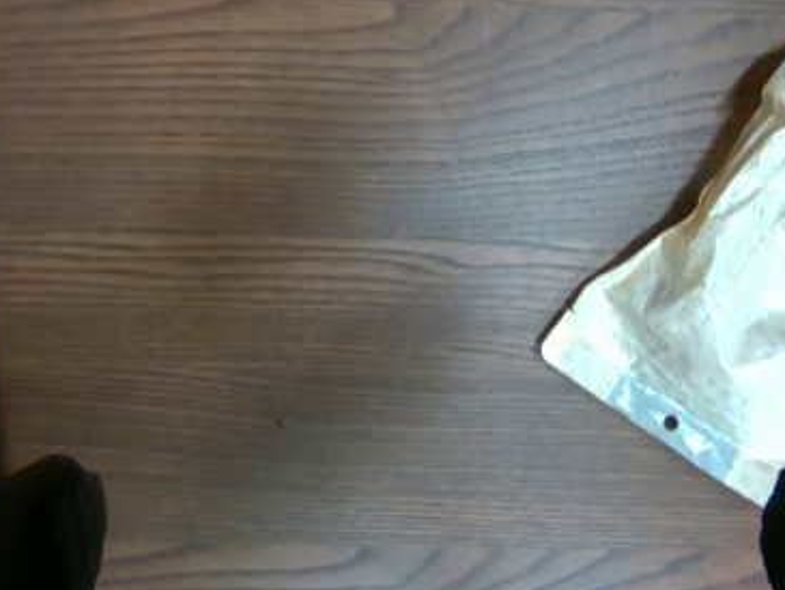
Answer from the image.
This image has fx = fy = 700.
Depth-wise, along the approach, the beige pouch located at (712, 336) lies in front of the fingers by 21 cm.
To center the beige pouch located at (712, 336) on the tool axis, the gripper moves 14 cm right and 11 cm down.
